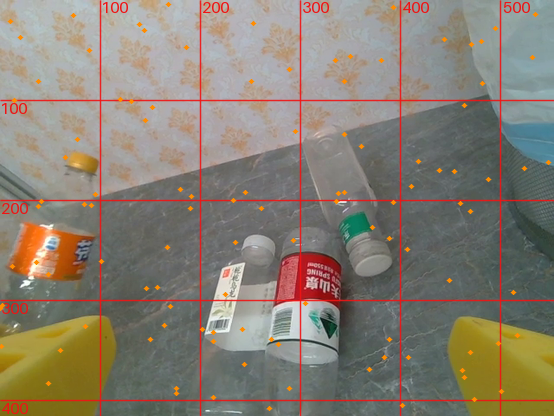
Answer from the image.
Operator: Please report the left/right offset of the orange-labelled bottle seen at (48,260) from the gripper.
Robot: left 215 mm
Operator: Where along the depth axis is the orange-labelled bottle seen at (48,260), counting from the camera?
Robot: 309 mm
